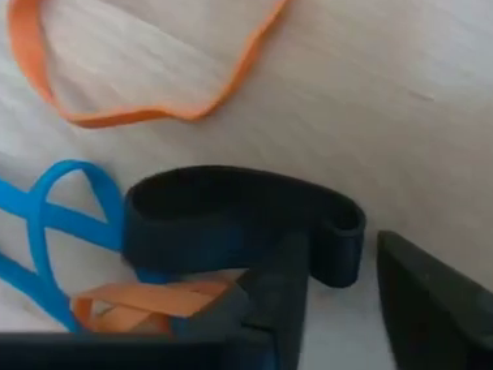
Going by the picture from the wrist, should the gripper shift up or shift down to point at the short orange stretch near (90, 119)? Answer in a sentence.

To be aimed dead at the short orange stretch near (90, 119), I should move in my camera view up.

Which way, and how far, should the hand shift sideways to be centered on the short orange stretch near (90, 119), in cm? Answer in a sentence.

Lining my fingers up with the short orange stretch near (90, 119) takes a sideways move of 6.2 cm to the left.

What's the camera's distance to the short orange stretch near (90, 119), in cm? Answer in a sentence.

The distance from the camera to the short orange stretch near (90, 119) is 9.9 cm.

